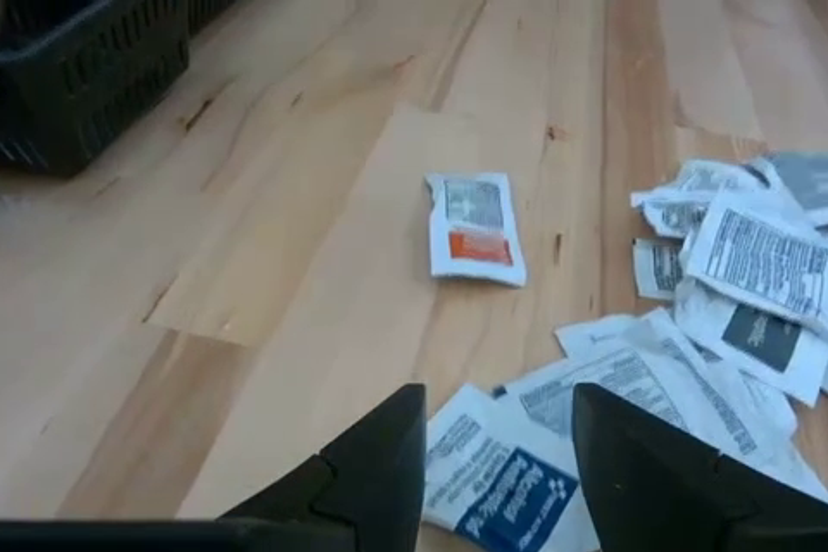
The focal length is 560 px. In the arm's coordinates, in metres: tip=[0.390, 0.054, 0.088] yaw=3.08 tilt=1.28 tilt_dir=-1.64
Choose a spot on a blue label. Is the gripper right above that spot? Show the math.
Blue label: at (504, 489)
Going straight down, the gripper lands at: (491, 517)
Gap right in the picture ≈ 0.004 m
Gap up in the picture ≈ 0.007 m
Picture right, in the arm's axes = (cos(yaw), sin(yaw)) = (cos(3.08), sin(3.08)) = (-0.998, 0.062)
Picture up, in the arm's axes = (-sin(yaw), cos(yaw)) = (-0.062, -0.998)
Move = gap right × picture right + gap up × picture up = 0.004 × (-0.998, 0.062) + 0.007 × (-0.062, -0.998) = (-0.004, -0.007) m
Goal = tip + move = (0.390, 0.054) + (-0.004, -0.007) = (0.386, 0.047) m
Distance to move = √((-0.004)² + (-0.007)²) = 0.008 m
Lined up (within 0.02 m)? 0.008 < 0.02, so yes
